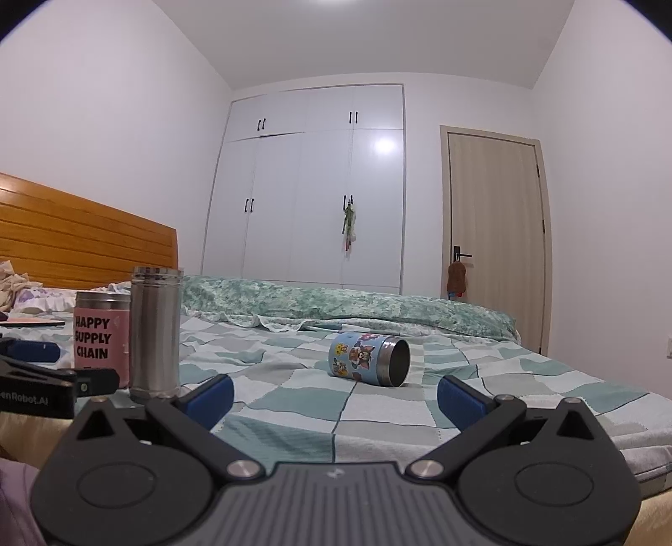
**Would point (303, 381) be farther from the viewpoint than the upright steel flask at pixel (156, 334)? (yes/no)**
Yes

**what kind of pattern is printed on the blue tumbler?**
small colourful cartoon characters

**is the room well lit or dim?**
well lit, with a ceiling light on

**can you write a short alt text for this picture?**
a robot gripper reaches over a bed holding a few metal tumblers, with a white wardrobe and a wooden door behind.

